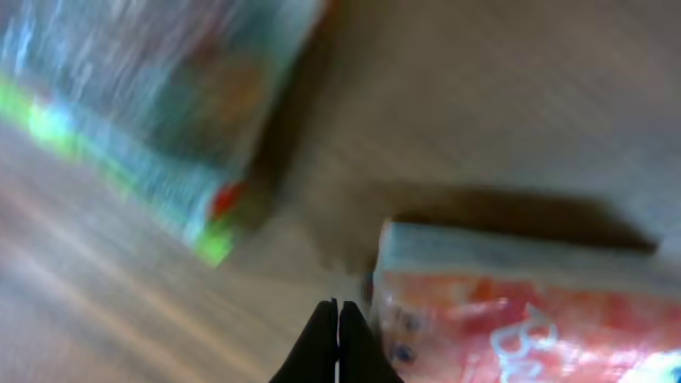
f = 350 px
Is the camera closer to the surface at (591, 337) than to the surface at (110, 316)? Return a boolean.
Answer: true
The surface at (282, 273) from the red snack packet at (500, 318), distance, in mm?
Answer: 65
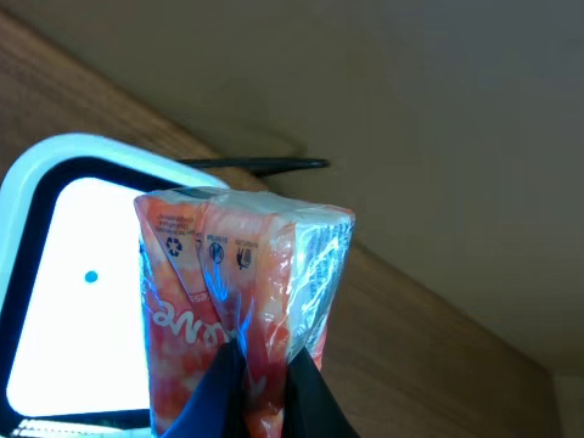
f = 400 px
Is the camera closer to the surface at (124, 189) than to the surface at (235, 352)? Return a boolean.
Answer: false
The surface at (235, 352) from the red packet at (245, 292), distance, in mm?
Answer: 13
